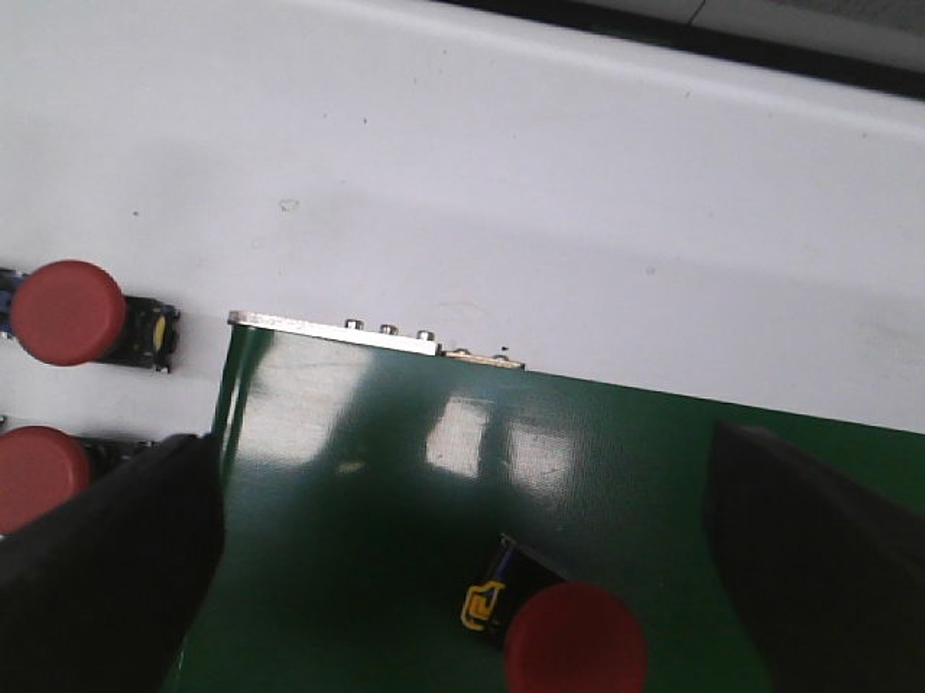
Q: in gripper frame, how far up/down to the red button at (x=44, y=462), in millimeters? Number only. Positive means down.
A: 61
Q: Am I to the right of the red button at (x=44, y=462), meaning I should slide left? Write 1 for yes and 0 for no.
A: 1
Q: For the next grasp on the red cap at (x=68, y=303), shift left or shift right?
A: left
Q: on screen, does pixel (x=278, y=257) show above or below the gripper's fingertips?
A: above
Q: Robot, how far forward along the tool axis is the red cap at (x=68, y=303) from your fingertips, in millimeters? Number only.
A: 144
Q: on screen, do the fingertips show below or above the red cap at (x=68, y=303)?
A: below
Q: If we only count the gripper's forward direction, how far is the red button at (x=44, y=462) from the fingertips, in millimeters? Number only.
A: 117
